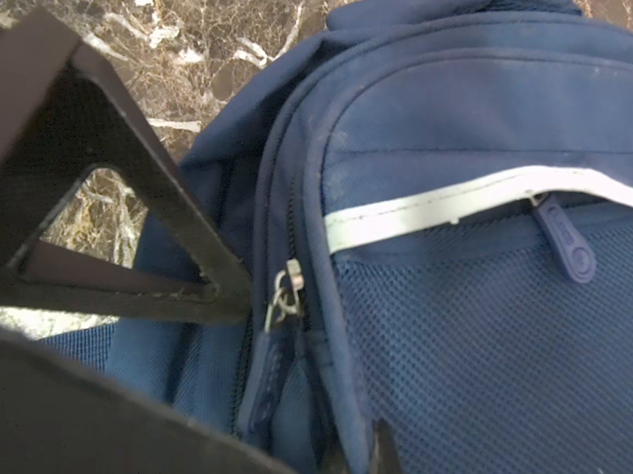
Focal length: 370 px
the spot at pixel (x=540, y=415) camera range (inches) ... 4.2
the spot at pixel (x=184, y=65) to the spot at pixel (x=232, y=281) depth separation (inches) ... 3.6
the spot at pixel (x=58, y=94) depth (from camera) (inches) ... 3.1
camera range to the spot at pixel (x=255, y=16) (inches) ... 8.7
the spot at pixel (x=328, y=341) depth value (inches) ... 3.8
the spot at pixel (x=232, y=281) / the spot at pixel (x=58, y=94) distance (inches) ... 2.4
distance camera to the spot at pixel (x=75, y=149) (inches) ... 3.4
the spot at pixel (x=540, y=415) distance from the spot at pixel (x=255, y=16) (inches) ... 9.2
